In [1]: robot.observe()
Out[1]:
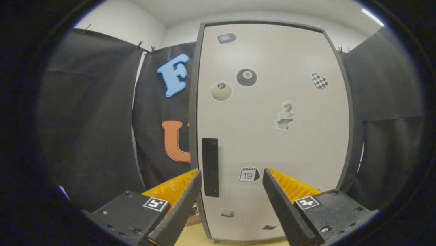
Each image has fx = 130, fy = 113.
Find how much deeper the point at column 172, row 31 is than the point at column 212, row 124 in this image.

1.038m, approximately.

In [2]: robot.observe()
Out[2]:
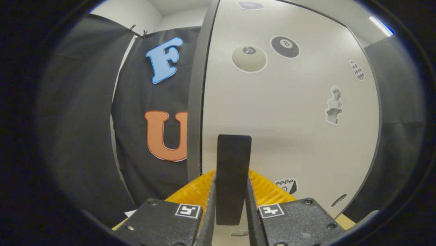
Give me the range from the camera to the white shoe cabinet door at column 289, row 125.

Roughly 0.150m from the viewpoint.

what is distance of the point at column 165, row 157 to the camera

Close to 0.738m.

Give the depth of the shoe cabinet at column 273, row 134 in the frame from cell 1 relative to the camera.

It's roughly 0.250m from the lens.

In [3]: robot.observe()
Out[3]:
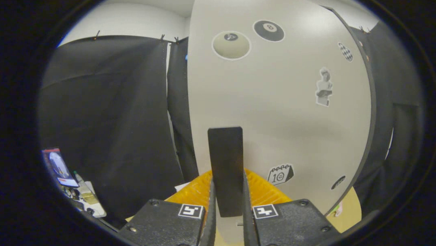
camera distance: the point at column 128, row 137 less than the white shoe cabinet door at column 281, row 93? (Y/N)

N

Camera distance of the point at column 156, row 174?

0.996m from the camera.

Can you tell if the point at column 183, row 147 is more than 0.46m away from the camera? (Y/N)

Y

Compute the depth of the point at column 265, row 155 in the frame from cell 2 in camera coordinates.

Roughly 0.153m.

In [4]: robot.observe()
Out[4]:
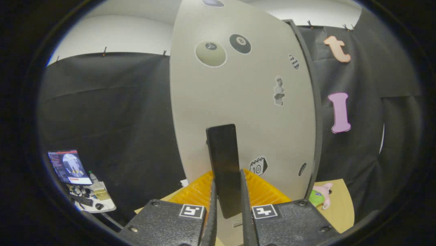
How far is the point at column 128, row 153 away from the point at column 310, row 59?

About 1.320m, straight-line.

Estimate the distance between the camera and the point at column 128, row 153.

Close to 0.886m.

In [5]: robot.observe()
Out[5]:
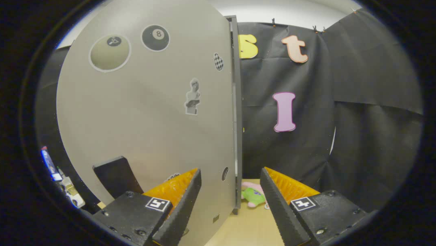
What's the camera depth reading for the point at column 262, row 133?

Roughly 0.834m from the viewpoint.

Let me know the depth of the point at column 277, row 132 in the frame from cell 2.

About 0.152m.

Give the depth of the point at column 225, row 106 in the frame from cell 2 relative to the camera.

About 0.157m from the camera.

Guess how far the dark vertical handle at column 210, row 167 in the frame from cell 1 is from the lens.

0.276m.

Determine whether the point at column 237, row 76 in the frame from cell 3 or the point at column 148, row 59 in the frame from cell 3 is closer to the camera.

The point at column 237, row 76 in the frame from cell 3 is the nearer one.

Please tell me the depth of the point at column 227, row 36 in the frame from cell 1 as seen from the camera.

Depth: 0.281m.

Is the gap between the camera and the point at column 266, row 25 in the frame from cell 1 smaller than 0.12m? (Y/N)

N

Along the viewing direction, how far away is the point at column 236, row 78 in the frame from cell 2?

It's about 0.155m away.

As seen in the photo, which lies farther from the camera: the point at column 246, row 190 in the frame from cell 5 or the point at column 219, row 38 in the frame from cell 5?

The point at column 246, row 190 in the frame from cell 5, I'd say.

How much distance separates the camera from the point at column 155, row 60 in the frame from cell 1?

Its depth is about 0.983m.

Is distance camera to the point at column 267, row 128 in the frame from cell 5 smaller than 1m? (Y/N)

Y

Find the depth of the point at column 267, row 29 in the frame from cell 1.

Roughly 0.255m from the viewpoint.

